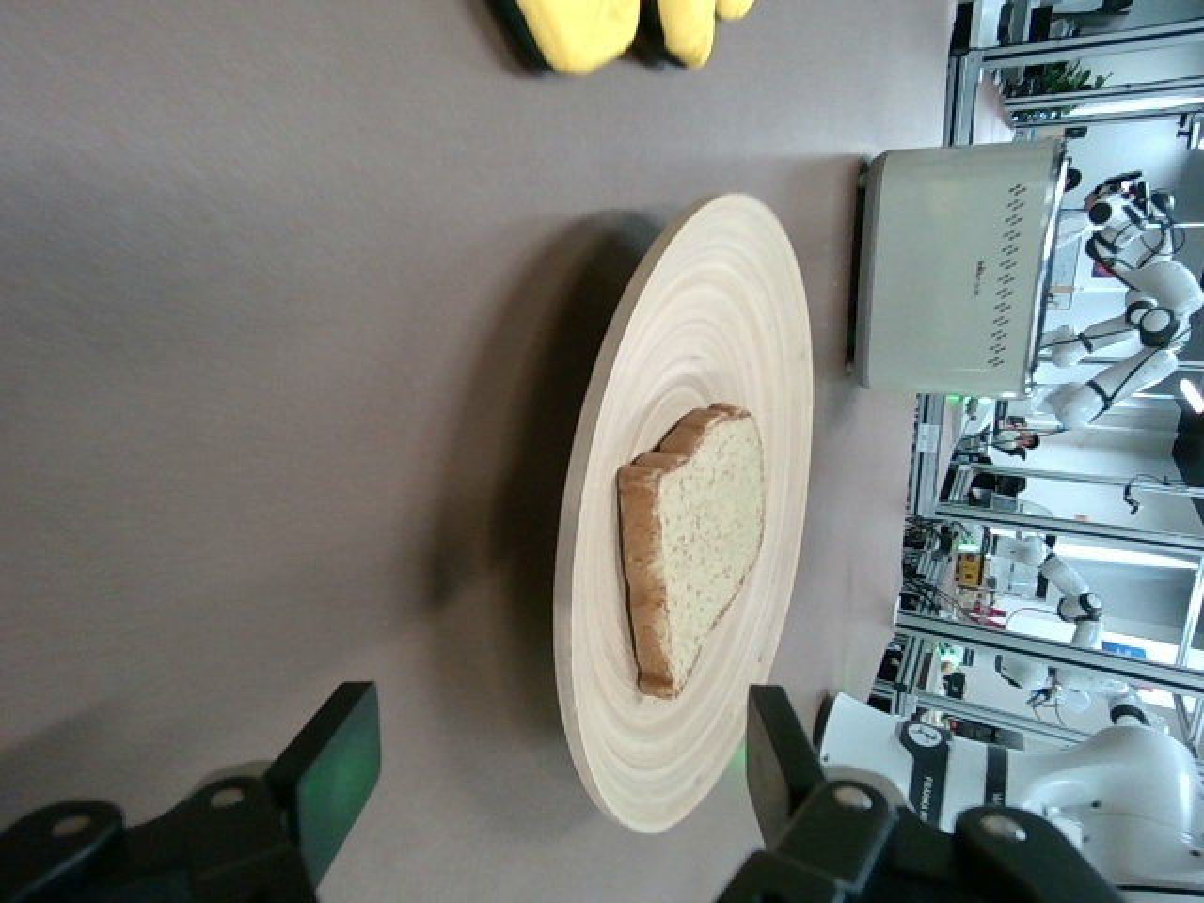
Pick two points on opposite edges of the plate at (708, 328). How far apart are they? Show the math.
Real size ~ 26.9 cm
Edges: (628, 825), (739, 195)
Apparent size = sqrt((739 - 628)**2 + (825 - 195)**2) = 640 px
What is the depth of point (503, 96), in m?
0.25
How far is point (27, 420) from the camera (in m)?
0.14
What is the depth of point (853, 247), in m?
0.76
